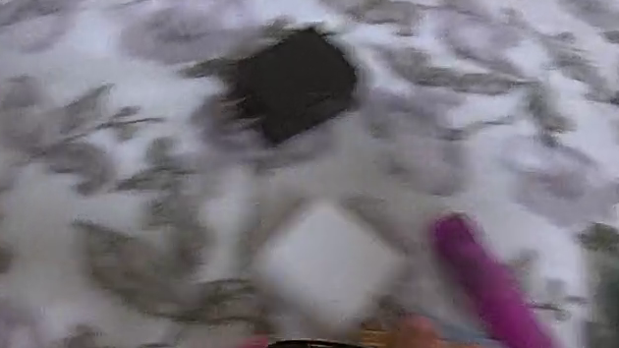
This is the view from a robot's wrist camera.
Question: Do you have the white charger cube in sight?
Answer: yes

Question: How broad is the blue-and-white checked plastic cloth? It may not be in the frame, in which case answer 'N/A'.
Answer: N/A

